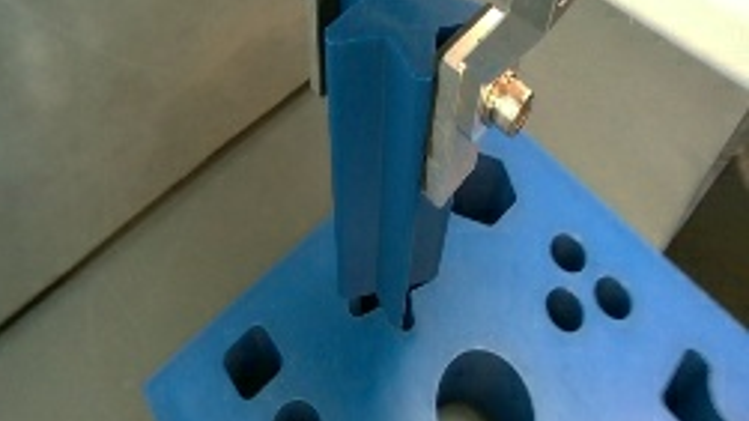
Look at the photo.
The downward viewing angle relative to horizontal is 52°.
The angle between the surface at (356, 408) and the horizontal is 0°.
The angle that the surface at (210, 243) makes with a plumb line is 90°.
